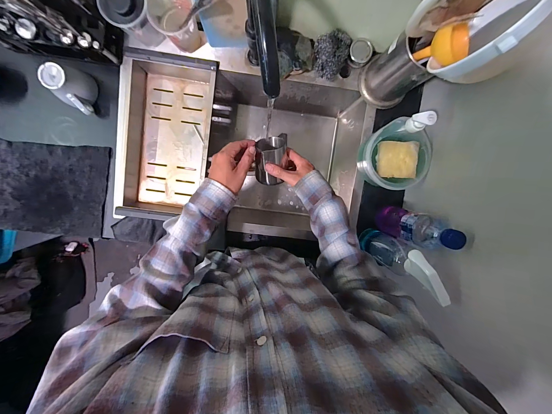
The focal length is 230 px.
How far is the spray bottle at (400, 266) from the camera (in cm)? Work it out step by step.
Edge pixels: (358, 237), (449, 297)
Actual size ~ 22.5 cm
Size in pixels = sqrt((449 - 358)**2 + (297 - 237)**2) = 109 px
Distance = focal length * actual size / size in pixels = 230 * 22.5 / 109 = 47.5 cm
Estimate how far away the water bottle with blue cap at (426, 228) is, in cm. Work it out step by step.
Edge pixels: (377, 214), (465, 245)
Actual size ~ 19.3 cm
Size in pixels = sqrt((465 - 377)**2 + (245 - 214)**2) = 93 px
Distance = focal length * actual size / size in pixels = 230 * 19.3 / 93 = 47.7 cm
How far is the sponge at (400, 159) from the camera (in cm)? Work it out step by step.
Edge pixels: (376, 159), (418, 159)
Actual size ~ 9.3 cm
Size in pixels = 418 - 376 = 42 px
Distance = focal length * actual size / size in pixels = 230 * 9.3 / 42 = 50.9 cm
